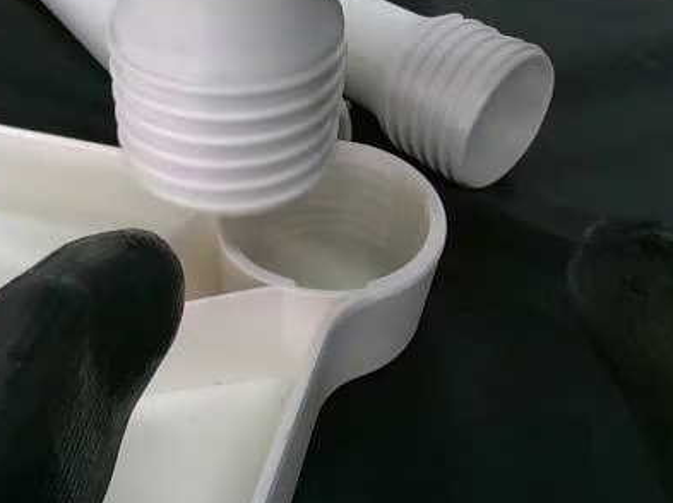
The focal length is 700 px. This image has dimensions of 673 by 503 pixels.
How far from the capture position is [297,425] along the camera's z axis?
0.443ft

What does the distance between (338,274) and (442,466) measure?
0.171 feet

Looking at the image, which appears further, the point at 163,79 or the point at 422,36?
the point at 422,36

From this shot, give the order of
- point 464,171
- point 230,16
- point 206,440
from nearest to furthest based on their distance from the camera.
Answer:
point 230,16, point 206,440, point 464,171

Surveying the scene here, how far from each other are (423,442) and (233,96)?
0.299 feet

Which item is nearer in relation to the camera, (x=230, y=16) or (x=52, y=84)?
(x=230, y=16)

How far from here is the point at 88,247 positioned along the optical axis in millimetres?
82

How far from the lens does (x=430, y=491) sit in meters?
0.151

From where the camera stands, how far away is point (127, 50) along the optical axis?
10.8 centimetres

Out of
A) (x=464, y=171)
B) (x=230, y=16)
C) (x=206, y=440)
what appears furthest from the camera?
(x=464, y=171)

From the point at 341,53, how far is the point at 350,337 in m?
0.060

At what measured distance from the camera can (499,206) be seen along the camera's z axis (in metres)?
0.207

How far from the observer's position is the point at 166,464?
138 millimetres

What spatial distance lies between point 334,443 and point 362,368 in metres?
0.018

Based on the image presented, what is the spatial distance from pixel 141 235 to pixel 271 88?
0.032m

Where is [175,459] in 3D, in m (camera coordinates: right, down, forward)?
(-0.032, 0.041, 0.139)

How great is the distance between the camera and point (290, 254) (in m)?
0.182

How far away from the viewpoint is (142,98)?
11.0cm

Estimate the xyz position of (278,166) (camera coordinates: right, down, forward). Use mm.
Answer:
(-10, -14, 118)

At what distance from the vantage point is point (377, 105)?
208 mm

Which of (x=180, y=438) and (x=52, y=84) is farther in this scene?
(x=52, y=84)

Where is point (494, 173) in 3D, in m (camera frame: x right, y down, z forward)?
(0.046, -0.023, 0.208)
